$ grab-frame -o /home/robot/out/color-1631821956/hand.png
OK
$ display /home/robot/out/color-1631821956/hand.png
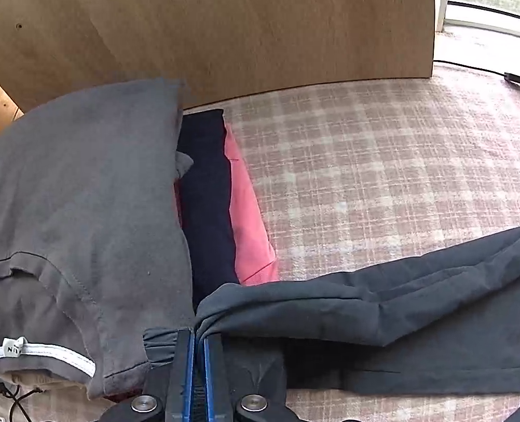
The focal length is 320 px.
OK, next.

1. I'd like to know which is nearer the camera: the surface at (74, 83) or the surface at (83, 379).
the surface at (83, 379)
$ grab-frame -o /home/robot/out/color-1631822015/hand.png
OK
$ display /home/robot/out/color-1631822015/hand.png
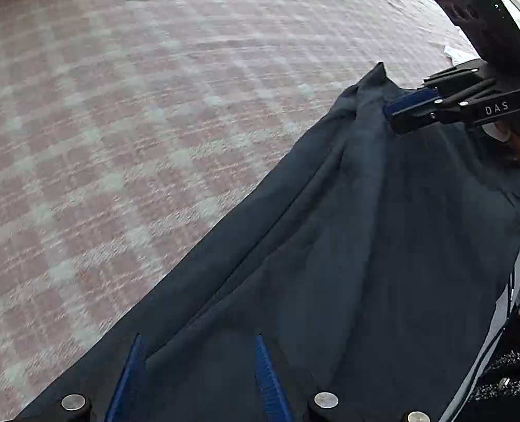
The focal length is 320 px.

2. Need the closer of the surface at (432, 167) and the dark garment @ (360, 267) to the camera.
the dark garment @ (360, 267)
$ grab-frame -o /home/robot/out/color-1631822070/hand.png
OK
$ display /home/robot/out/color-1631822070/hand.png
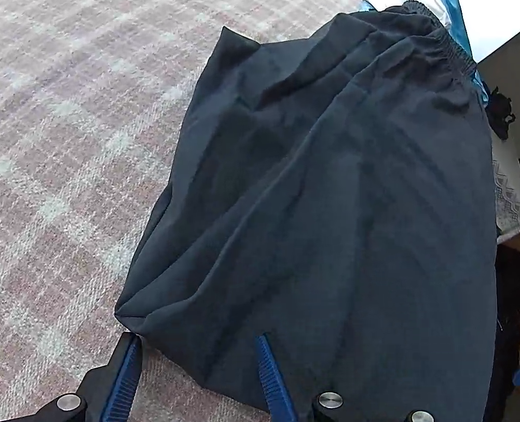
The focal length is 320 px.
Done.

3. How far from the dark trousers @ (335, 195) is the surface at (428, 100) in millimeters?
167 mm
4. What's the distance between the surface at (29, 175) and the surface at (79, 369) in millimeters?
99 mm
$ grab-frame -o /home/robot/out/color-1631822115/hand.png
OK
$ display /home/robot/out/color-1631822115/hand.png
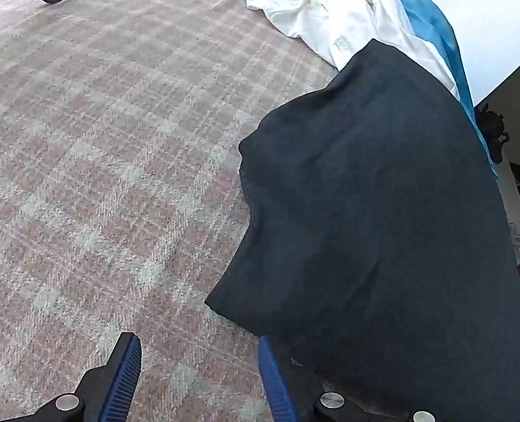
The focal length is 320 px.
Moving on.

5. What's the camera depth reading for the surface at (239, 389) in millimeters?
138 mm
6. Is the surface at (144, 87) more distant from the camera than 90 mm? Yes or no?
yes
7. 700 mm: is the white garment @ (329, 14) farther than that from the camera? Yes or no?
no
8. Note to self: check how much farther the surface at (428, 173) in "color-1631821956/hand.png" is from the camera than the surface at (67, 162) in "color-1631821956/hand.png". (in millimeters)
72 mm
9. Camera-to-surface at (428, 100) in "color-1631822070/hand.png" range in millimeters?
251 mm
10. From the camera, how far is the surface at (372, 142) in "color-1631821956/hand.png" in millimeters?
305 mm
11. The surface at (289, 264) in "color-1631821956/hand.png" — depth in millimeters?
274 mm
